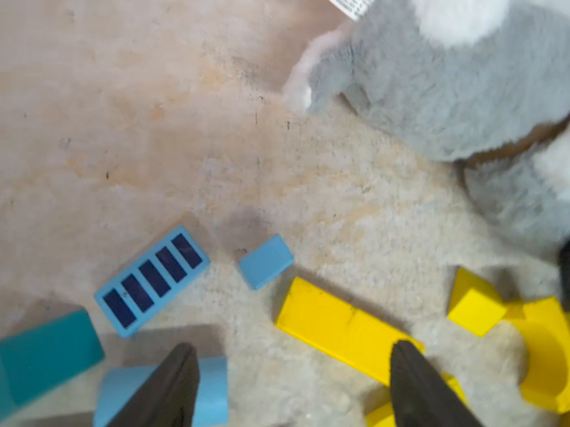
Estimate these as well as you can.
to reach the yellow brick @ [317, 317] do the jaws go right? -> Yes.
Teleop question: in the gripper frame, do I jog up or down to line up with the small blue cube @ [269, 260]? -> Down.
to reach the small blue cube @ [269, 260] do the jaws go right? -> No.
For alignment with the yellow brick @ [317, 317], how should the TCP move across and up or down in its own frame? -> Right 1.5cm, down 7.0cm.
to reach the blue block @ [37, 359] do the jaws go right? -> No.
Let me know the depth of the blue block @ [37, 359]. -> About 15.6cm.
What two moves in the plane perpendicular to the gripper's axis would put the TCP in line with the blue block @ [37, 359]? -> Left 12.4cm, down 5.7cm.
